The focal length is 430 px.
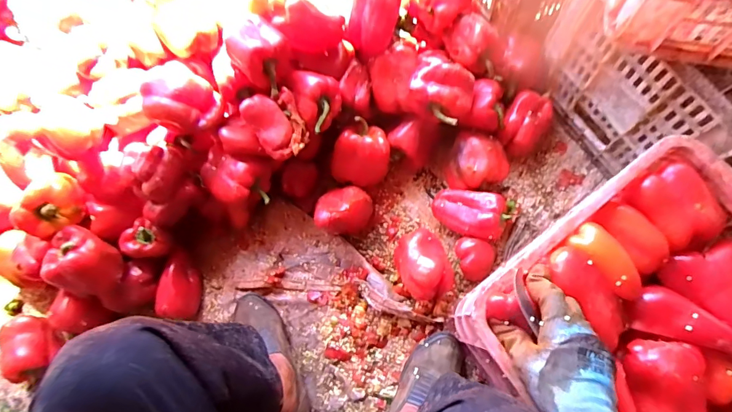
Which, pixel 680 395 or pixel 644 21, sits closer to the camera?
pixel 680 395

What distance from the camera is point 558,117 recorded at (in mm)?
845

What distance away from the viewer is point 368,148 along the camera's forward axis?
29.67 inches

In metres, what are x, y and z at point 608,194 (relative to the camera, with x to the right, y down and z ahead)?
(0.282, -0.013, 0.504)

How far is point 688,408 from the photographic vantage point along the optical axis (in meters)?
0.47

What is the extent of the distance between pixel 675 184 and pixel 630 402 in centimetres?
25.7

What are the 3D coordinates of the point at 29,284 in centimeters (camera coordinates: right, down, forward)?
(-68.9, 16.1, 88.8)

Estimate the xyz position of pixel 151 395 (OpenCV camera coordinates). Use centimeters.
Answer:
(-17.2, 15.3, 34.8)

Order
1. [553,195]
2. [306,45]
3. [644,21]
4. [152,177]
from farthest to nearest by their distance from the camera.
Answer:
1. [553,195]
2. [306,45]
3. [152,177]
4. [644,21]

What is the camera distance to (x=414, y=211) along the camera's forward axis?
82.5 cm

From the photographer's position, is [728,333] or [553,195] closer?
[728,333]

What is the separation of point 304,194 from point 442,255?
0.936 ft

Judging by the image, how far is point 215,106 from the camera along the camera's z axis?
0.71m

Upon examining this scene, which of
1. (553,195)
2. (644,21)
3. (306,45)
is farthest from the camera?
(553,195)

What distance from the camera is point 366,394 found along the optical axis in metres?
0.75

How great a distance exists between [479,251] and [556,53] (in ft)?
1.21

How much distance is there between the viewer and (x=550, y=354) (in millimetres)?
411

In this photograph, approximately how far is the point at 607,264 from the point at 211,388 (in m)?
0.43

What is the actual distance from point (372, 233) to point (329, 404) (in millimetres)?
309

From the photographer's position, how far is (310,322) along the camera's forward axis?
2.581 feet

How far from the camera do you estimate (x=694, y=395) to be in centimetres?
46.2

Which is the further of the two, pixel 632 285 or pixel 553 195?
pixel 553 195

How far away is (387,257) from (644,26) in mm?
513
